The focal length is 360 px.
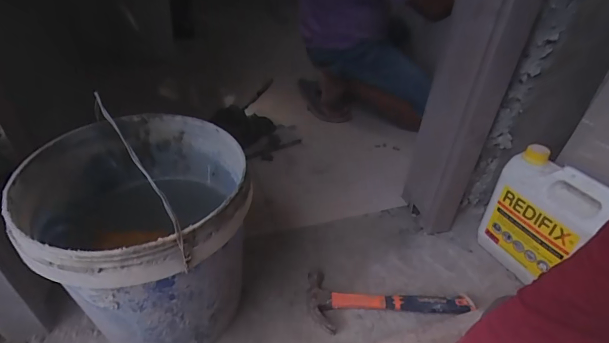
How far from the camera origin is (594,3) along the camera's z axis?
0.602 meters

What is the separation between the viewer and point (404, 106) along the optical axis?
1.312 meters

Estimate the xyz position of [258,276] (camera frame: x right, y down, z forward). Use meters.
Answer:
(-0.097, 0.220, 0.743)

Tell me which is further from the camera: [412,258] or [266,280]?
[412,258]

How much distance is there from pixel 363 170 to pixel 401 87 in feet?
1.277

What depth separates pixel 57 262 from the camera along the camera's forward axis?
0.390 m

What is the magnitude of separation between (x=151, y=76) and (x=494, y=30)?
1170 mm

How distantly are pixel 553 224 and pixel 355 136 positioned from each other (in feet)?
2.348

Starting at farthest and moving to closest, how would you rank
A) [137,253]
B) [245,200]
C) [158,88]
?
[158,88] > [245,200] > [137,253]

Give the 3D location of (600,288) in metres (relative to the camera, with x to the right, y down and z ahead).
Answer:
(0.247, 0.098, 0.291)

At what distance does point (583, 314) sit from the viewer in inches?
11.86

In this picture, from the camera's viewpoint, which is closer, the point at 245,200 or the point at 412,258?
the point at 245,200

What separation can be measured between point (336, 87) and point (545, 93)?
0.821m

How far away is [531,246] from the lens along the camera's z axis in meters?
0.700

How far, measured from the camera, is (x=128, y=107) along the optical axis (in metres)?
1.405

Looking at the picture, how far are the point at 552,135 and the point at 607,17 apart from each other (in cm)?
24.8

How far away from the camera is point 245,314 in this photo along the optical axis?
2.219ft

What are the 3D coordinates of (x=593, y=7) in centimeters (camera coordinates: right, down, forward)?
(48.5, -27.4, 60.5)

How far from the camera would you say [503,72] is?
0.649 m

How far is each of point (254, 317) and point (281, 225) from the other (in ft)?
0.804

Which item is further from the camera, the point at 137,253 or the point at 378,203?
the point at 378,203

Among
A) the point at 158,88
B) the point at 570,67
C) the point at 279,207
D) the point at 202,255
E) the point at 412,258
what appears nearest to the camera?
the point at 202,255

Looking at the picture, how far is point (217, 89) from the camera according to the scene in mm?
1450
